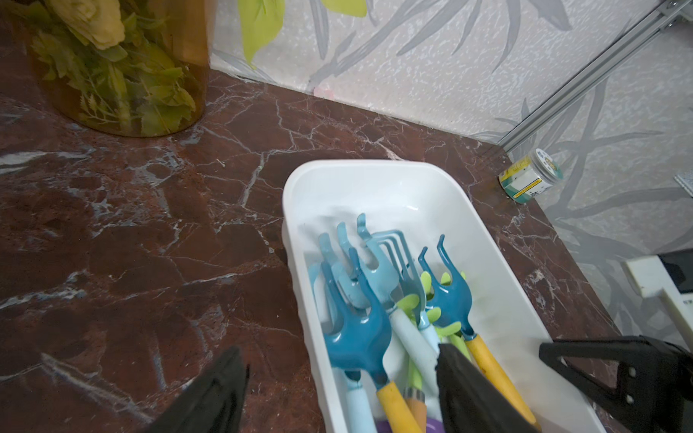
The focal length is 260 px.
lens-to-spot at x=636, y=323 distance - 0.56m.
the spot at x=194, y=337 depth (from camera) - 0.20m.
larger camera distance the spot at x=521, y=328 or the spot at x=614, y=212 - The spot at x=614, y=212.
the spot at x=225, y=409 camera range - 0.08m.
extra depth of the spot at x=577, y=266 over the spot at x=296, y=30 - 0.20m.
